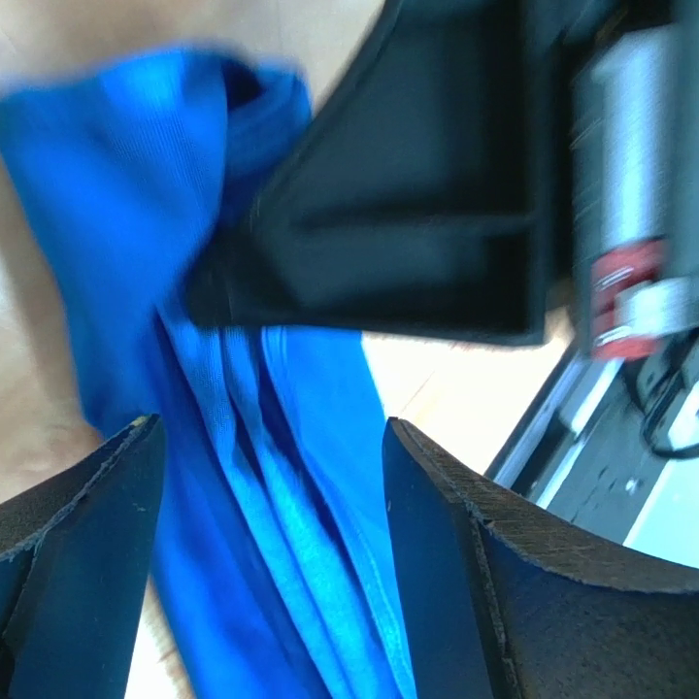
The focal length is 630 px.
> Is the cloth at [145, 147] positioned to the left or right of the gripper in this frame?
left
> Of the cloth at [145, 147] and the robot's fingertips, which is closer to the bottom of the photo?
the robot's fingertips
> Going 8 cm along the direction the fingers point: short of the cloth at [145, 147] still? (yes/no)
no
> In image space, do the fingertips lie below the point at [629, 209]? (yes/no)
yes
